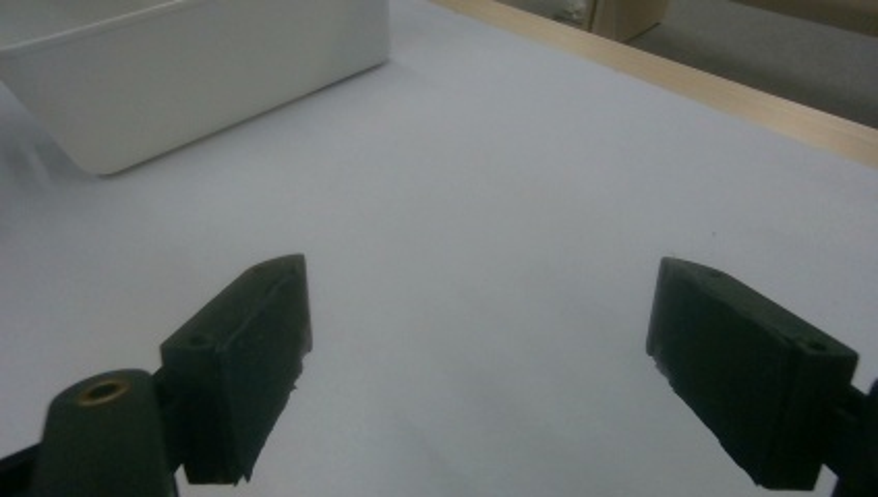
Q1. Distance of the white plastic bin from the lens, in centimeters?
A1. About 28.2 cm

